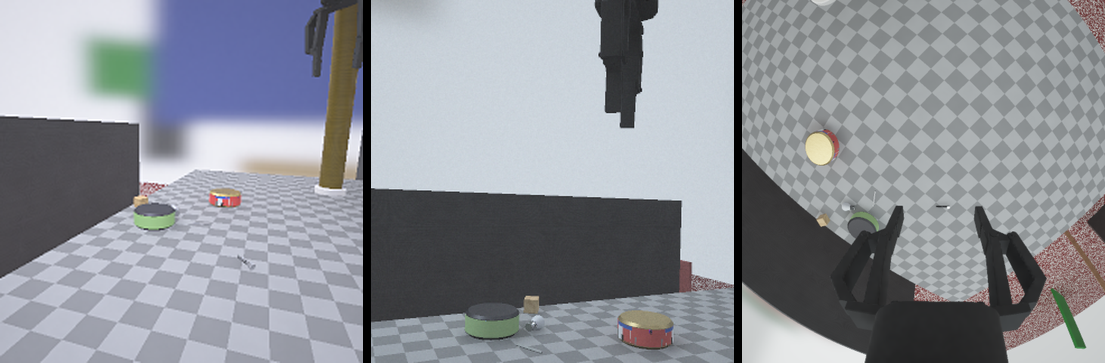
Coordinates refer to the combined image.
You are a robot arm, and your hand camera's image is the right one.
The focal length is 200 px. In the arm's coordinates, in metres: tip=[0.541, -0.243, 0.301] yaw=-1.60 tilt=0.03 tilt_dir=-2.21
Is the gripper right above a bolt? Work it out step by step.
Bolt: at (943, 206)
Where the gripper would land: (936, 138)
Error right in the image ≈ 0.017 m
Error up in the image ≈ -0.172 m
Image right, in the arm's axes = (cos(yaw), sin(yaw)) = (cos(-1.60), sin(-1.60)) = (-0.029, -1.000)
Image up, in the arm's axes = (-sin(yaw), cos(yaw)) = (1.000, -0.029)
Move = error right × image right + error up × image up = 0.017 × (-0.029, -1.000) + (-0.172) × (1.000, -0.029) = (-0.172, -0.012) m
Target = tip + move = (0.541, -0.243) + (-0.172, -0.012) = (0.369, -0.255) m
Length of the move = √((-0.172)² + (-0.012)²) = 0.172 m
Lined up (within 0.02 m)? 0.172 ≥ 0.02, so no
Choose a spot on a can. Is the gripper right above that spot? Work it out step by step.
Can: at (822, 147)
Where the gripper would land: (936, 138)
Error right in the image ≈ -0.262 m
Error up in the image ≈ -0.001 m
Image right, in the arm's axes = (cos(yaw), sin(yaw)) = (cos(-1.60), sin(-1.60)) = (-0.029, -1.000)
Image up, in the arm's axes = (-sin(yaw), cos(yaw)) = (1.000, -0.029)
Move = error right × image right + error up × image up = -0.262 × (-0.029, -1.000) + (-0.001) × (1.000, -0.029) = (0.007, 0.262) m
Target = tip + move = (0.541, -0.243) + (0.007, 0.262) = (0.548, 0.019) m
Length of the move = √(0.007² + 0.262²) = 0.262 m
Lined up (within 0.02 m)? 0.262 ≥ 0.02, so no
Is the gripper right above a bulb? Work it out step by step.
Bulb: at (848, 206)
Where the gripper would land: (936, 138)
Error right in the image ≈ -0.233 m
Error up in the image ≈ -0.170 m
Image right, in the arm's axes = (cos(yaw), sin(yaw)) = (cos(-1.60), sin(-1.60)) = (-0.029, -1.000)
Image up, in the arm's axes = (-sin(yaw), cos(yaw)) = (1.000, -0.029)
Move = error right × image right + error up × image up = -0.233 × (-0.029, -1.000) + (-0.170) × (1.000, -0.029) = (-0.163, 0.238) m
Target = tip + move = (0.541, -0.243) + (-0.163, 0.238) = (0.378, -0.005) m
Length of the move = √((-0.163)² + 0.238²) = 0.288 m
Lined up (within 0.02 m)? 0.288 ≥ 0.02, so no
